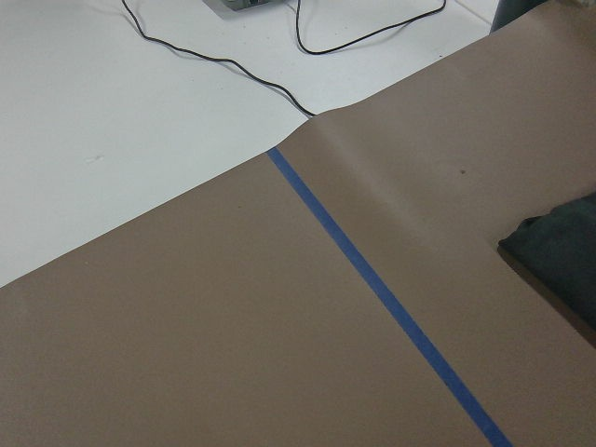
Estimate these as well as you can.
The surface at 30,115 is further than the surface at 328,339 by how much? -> 28.8cm
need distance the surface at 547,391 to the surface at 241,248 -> 23.1cm
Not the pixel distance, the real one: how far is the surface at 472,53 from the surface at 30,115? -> 56.3cm
